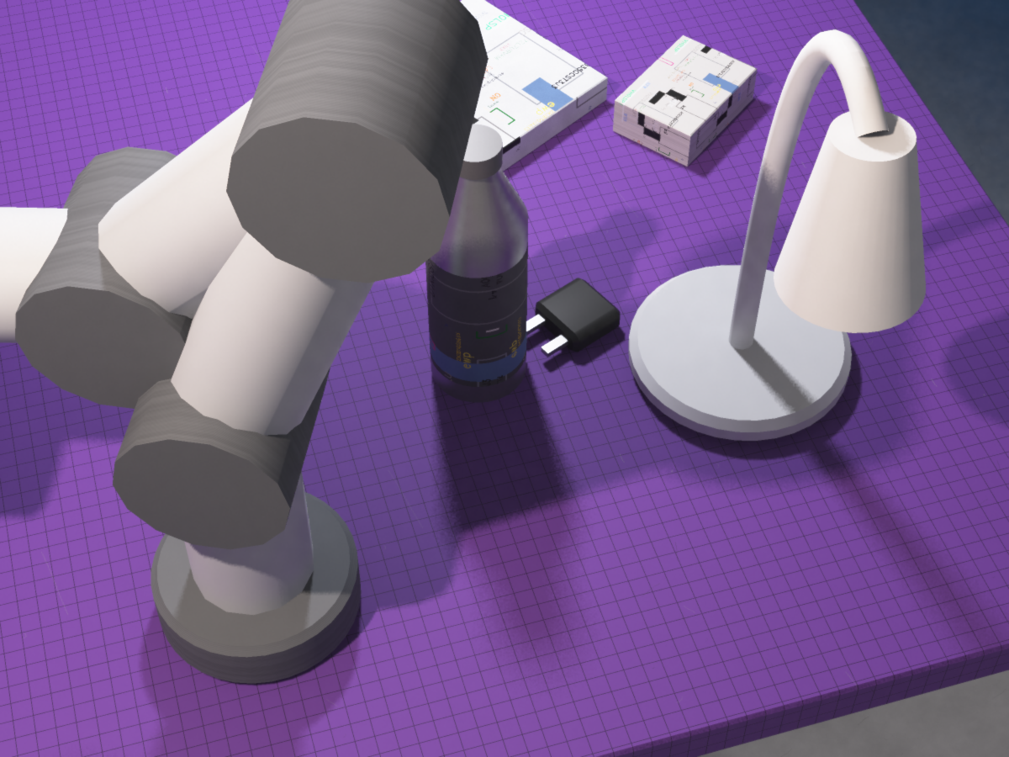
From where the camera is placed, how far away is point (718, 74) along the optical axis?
120.4 centimetres

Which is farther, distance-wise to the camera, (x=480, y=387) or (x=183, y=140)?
(x=183, y=140)

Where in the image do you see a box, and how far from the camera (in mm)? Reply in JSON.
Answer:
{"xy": [684, 100], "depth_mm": 1186}

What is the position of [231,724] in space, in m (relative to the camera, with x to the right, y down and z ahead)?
(-0.143, 0.182, 0.913)

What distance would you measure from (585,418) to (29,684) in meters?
0.353

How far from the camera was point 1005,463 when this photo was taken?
1.023 metres

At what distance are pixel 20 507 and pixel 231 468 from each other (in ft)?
0.867

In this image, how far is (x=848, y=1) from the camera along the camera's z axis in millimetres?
1303

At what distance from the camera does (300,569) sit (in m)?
0.911

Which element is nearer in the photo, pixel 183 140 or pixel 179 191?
pixel 179 191

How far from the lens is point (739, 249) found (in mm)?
1136

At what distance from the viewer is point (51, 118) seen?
1218 mm

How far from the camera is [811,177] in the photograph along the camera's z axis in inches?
32.25

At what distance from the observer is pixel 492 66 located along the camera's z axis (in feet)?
4.004

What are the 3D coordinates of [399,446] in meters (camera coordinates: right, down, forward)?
(-0.062, 0.040, 1.031)

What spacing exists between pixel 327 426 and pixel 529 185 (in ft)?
0.794

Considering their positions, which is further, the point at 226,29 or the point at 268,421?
the point at 226,29

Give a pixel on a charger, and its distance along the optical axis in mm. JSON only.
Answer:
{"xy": [574, 317], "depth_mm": 1075}

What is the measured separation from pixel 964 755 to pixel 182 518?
1.222 meters
